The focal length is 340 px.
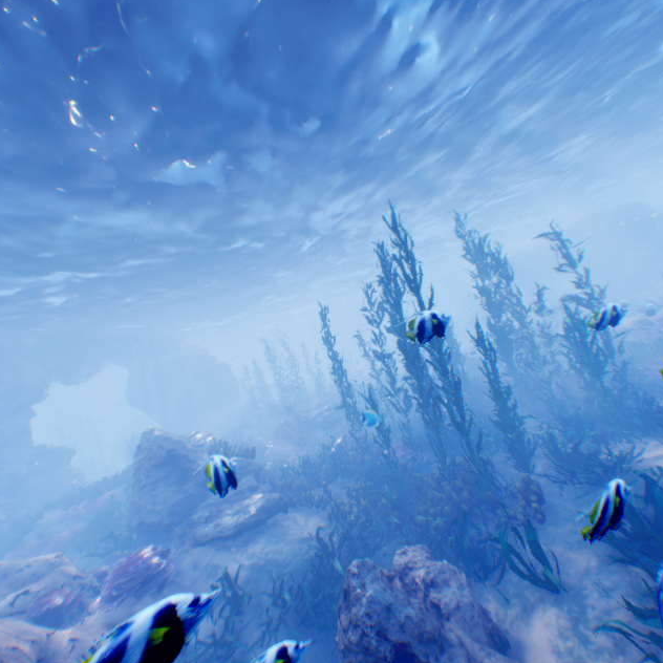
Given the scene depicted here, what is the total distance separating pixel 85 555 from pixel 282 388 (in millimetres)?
20530

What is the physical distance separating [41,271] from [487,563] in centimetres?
1950

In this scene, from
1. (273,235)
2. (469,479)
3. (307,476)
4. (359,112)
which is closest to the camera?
(469,479)

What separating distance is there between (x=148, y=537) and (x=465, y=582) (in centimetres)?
1224

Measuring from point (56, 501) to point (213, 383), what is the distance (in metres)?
17.6

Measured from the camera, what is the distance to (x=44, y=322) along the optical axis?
71.2 ft

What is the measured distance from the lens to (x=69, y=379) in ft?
95.0

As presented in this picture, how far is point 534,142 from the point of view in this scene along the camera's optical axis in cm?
1828

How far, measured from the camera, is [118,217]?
41.6ft

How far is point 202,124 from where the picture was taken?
9463 millimetres

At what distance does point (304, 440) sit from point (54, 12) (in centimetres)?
1948

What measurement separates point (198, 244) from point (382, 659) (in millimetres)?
17441

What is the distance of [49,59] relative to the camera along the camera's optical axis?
6566mm

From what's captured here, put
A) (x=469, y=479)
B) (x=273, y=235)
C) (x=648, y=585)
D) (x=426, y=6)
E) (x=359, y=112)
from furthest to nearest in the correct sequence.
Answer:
(x=273, y=235), (x=359, y=112), (x=469, y=479), (x=426, y=6), (x=648, y=585)

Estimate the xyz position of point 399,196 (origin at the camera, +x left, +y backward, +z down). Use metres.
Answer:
(-4.00, -19.83, -7.98)

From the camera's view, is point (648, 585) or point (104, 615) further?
point (104, 615)

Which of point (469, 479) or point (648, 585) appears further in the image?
point (469, 479)

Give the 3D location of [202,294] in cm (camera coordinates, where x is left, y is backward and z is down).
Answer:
(1045, -2725, -303)

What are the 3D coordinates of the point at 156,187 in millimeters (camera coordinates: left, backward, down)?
(6052, -11606, -4999)

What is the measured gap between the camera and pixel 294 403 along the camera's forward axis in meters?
33.6

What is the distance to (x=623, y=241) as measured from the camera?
3121cm

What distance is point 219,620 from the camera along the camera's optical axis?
8149 millimetres

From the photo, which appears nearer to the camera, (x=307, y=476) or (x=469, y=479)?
(x=469, y=479)
